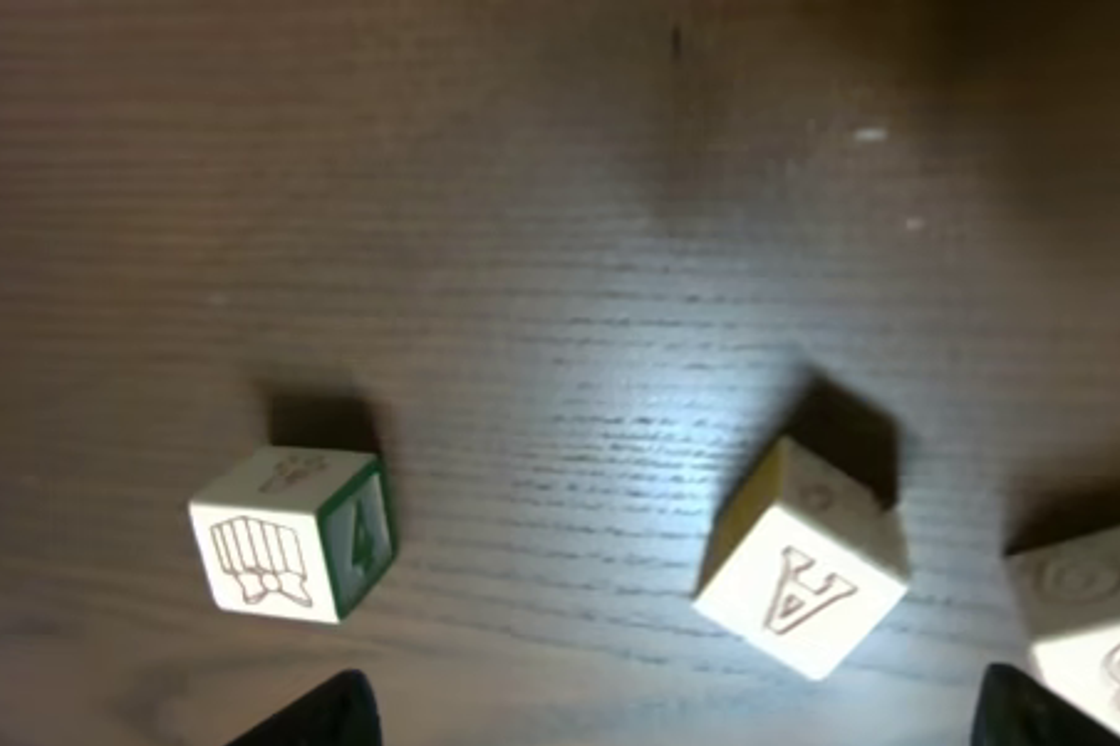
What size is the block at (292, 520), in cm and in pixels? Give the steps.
Actual span ≈ 3.8 cm
Opposite edges: (292, 449), (292, 618)
Apparent span = 618 − 449 = 169 px
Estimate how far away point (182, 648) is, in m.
0.230
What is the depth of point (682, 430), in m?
0.173
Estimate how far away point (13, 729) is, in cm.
26.1
